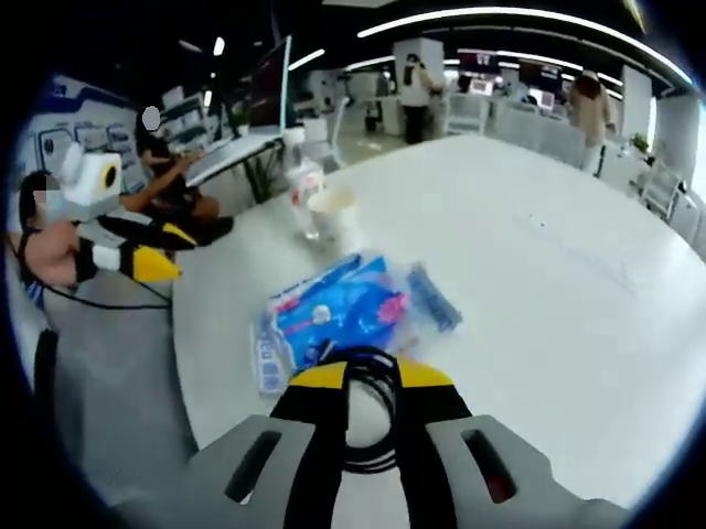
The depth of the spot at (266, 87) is 18 inches.
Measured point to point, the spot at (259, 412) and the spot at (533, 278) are 14 inches apart.
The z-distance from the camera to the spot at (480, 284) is 10 inches.
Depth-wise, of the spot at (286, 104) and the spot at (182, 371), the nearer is the spot at (182, 371).
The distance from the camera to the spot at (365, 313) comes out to 9 inches.
